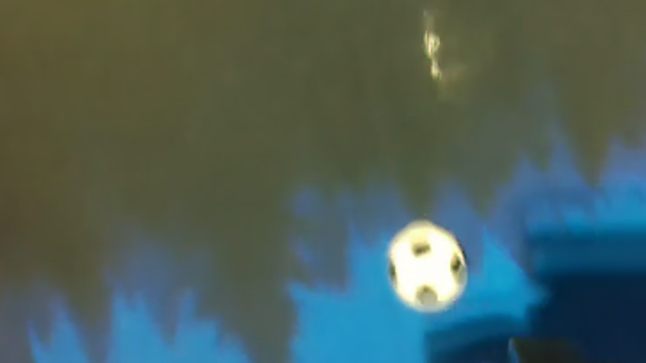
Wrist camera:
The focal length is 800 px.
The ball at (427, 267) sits 36 centimetres from the camera.
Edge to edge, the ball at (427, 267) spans 3 centimetres.
